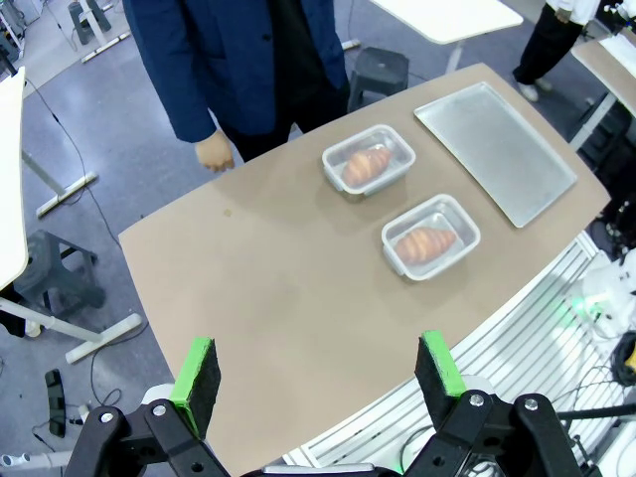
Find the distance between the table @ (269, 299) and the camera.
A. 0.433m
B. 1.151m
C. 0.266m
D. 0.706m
D.
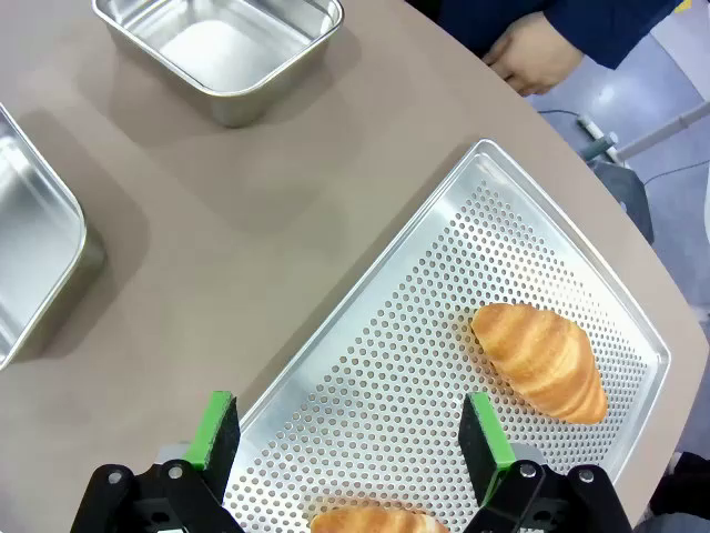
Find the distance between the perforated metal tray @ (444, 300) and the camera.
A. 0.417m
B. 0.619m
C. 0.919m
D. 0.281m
D.
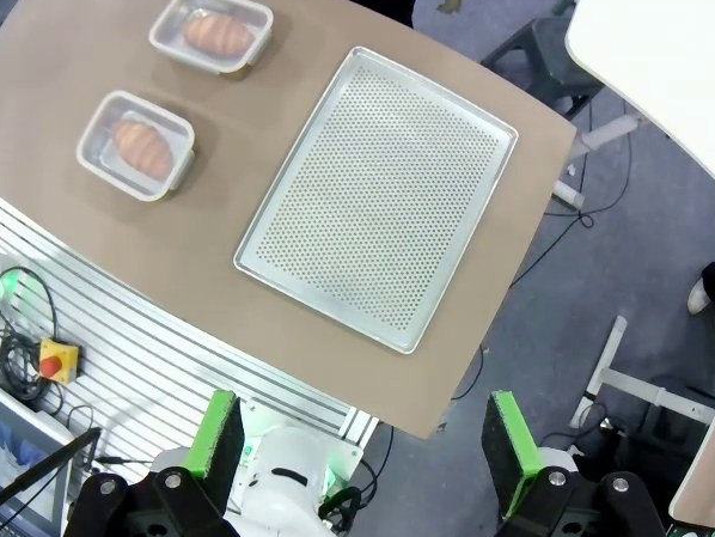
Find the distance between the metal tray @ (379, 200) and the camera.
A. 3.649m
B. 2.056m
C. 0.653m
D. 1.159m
C.
